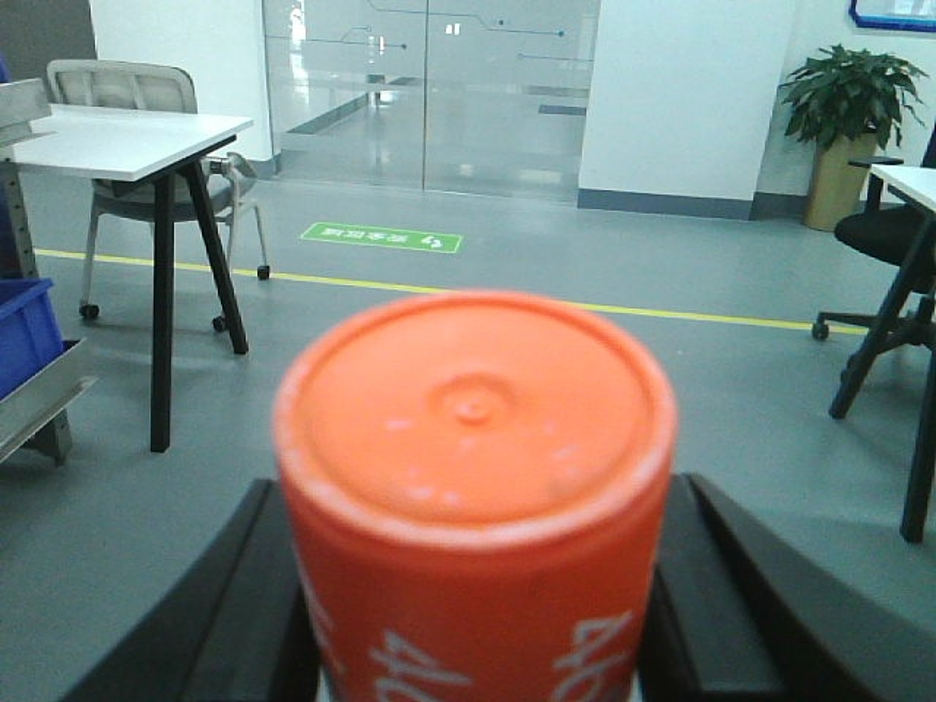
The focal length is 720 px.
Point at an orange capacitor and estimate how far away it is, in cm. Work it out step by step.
Location: (476, 439)
Edges: (285, 496), (664, 496)
Span in pixels = 664 − 285 = 379 px
Physical span ≈ 3.9 cm
Depth = focal length × physical span ÷ span in pixels = 720 × 3.9 ÷ 379 = 7.4 cm
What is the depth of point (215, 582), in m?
0.082
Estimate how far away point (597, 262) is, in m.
3.339
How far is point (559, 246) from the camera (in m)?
3.532
